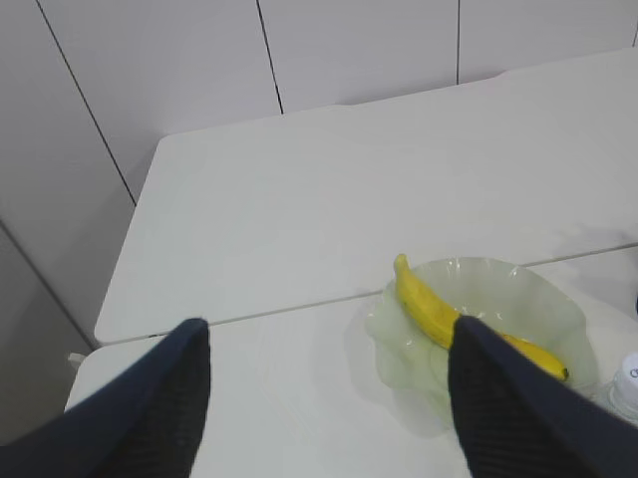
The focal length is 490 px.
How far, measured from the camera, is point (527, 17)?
3.391 ft

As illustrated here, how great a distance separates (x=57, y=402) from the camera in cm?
139.1

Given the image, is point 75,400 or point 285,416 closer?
point 285,416

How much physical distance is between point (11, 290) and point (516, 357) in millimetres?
1417

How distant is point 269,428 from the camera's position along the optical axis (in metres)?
0.511

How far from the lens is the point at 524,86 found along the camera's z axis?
40.85 inches

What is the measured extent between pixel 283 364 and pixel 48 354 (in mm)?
1083

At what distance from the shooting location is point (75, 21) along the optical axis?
96.5 centimetres

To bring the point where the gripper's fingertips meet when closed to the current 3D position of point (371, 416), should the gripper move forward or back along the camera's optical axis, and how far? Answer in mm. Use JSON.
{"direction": "forward", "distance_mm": 383}

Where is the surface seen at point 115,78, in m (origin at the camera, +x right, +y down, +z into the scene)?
(-0.431, -0.305, 1.042)

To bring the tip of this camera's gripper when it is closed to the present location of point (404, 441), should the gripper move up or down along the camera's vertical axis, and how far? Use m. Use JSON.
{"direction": "down", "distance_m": 0.180}

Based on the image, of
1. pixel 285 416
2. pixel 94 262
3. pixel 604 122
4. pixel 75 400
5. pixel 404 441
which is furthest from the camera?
pixel 94 262

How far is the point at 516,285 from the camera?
1.829 feet

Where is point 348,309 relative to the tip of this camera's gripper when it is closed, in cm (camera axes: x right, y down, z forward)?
(3.4, 7.9, 50.3)

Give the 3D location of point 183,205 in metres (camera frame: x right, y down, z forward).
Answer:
(-0.245, -0.031, 0.886)

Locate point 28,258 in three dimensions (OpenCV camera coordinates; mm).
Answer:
(-771, 95, 1311)

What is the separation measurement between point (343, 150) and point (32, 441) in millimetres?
901

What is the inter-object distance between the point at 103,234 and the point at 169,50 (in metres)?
0.535

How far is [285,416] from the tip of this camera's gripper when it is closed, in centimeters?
43.7

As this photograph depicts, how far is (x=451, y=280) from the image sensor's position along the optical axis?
1.915 ft

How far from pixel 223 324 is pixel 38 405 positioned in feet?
3.233

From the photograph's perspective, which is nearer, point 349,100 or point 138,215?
point 138,215

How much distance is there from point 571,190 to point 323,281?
1.320 ft

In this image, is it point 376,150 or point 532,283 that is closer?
point 532,283

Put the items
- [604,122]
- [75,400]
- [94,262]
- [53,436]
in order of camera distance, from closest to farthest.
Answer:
[53,436], [75,400], [604,122], [94,262]

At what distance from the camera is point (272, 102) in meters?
1.106

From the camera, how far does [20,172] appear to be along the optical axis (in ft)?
3.789
